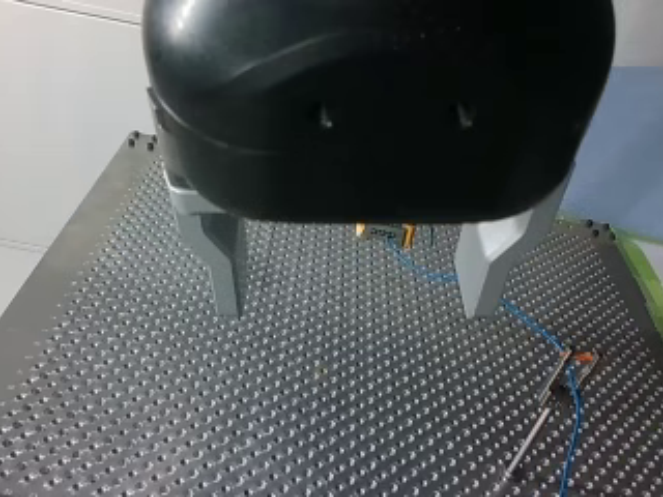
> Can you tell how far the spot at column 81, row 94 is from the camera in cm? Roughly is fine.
It's about 149 cm away.
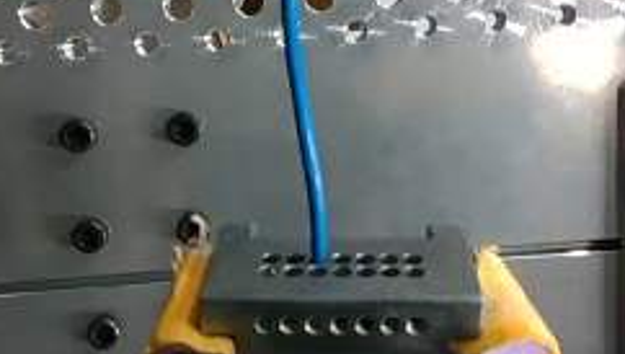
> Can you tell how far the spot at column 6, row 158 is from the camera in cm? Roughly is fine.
It's about 23 cm away.
